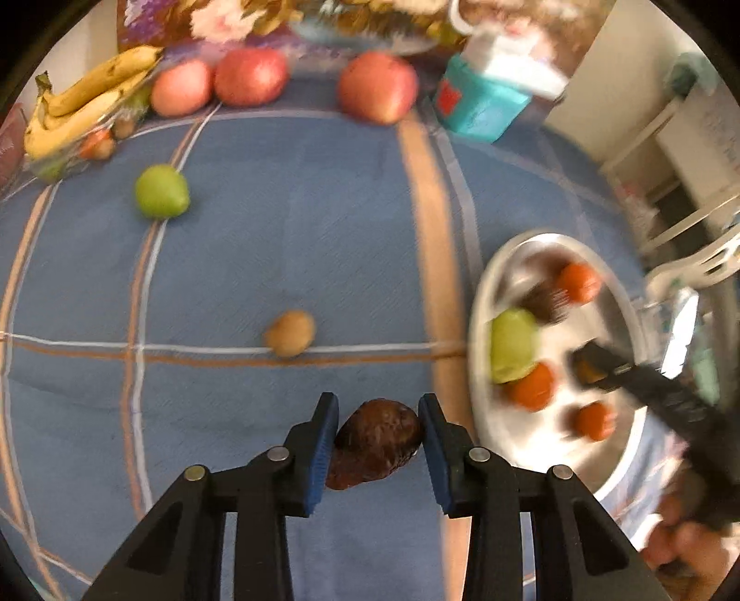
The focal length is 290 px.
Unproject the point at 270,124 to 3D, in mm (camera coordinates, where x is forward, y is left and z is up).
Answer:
(200, 95, 184)

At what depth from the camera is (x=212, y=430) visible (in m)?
0.137

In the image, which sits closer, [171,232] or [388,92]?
[171,232]

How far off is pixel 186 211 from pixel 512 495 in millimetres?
239

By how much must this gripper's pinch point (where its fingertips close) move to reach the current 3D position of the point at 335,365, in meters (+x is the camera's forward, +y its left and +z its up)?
(0.034, 0.023, 0.011)

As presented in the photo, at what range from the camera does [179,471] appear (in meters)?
0.124

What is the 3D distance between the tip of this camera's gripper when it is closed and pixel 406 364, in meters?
0.049

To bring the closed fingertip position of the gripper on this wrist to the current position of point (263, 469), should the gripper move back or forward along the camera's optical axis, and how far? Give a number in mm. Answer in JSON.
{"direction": "back", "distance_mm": 64}

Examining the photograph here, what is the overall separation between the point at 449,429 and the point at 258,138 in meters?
0.255

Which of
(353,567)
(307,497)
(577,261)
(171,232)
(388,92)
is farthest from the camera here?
(577,261)

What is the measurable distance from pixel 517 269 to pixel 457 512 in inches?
7.62

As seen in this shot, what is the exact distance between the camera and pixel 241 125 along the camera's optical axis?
0.193m

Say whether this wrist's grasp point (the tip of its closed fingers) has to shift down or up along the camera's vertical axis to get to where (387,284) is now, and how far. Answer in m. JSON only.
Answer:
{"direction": "up", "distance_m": 0.061}

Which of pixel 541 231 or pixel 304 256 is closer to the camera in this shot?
pixel 304 256

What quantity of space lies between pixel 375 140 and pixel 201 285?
0.189 metres

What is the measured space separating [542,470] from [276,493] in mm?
211

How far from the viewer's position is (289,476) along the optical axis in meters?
0.068

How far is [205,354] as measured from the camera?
0.482 ft

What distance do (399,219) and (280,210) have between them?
0.281ft

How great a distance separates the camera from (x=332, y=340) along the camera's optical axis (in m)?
0.167

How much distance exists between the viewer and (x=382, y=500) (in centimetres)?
14.9

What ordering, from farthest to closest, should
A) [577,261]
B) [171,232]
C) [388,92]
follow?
[577,261], [388,92], [171,232]

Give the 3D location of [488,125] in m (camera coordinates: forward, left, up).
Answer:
(0.239, -0.127, 0.222)

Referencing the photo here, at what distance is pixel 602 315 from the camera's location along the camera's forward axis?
8.97 inches

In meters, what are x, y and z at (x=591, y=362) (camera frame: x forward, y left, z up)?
(0.142, -0.139, -0.024)

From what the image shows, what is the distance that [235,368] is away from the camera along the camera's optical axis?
15.0cm

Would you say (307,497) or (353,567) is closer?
(307,497)
